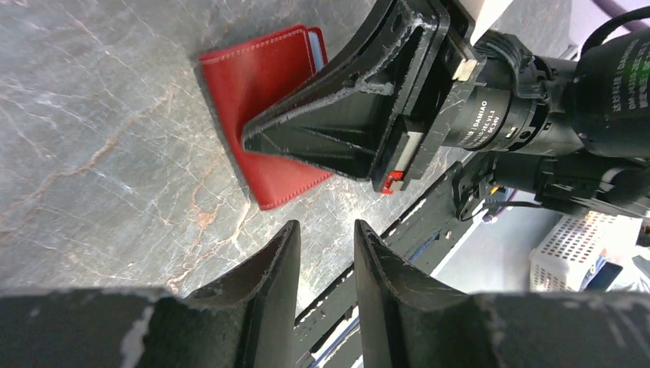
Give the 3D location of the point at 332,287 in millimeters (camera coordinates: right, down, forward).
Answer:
(2, 98, 319)

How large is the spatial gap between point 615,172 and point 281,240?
0.216 meters

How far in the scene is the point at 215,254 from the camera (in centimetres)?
22.8

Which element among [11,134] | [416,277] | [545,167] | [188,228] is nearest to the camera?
[416,277]

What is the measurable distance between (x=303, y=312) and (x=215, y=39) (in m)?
0.233

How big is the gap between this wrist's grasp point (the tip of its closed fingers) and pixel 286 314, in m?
0.055

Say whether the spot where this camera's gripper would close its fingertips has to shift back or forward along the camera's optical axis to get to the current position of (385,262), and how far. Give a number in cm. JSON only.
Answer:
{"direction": "back", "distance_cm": 5.5}

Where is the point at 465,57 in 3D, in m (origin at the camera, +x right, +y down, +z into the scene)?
(0.053, -0.050, 0.130)

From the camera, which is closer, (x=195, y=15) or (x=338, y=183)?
(x=195, y=15)

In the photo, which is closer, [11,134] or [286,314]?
[286,314]

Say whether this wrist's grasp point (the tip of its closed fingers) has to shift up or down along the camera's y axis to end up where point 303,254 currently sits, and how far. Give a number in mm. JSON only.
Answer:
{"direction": "down", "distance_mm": 41}

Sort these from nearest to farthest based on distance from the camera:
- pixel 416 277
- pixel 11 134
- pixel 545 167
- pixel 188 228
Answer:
pixel 416 277, pixel 11 134, pixel 188 228, pixel 545 167

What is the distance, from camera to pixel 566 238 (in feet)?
2.238

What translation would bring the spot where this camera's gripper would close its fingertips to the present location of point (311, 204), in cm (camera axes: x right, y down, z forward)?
(-1.4, -0.3, 12.4)

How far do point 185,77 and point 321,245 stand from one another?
6.81 inches

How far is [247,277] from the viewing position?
0.084 meters

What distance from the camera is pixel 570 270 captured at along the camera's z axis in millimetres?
627

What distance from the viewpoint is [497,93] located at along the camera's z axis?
0.546 ft

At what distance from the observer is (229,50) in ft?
0.608

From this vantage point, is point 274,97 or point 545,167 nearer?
point 274,97

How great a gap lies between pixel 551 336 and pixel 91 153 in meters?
0.200

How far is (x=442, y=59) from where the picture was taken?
0.142 metres

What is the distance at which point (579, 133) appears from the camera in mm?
160

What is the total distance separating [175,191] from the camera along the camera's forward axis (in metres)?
0.199

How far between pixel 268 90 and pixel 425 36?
100 mm

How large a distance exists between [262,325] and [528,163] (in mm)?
434

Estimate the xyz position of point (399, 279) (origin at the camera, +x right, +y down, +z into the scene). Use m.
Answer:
(0.017, 0.023, 0.082)
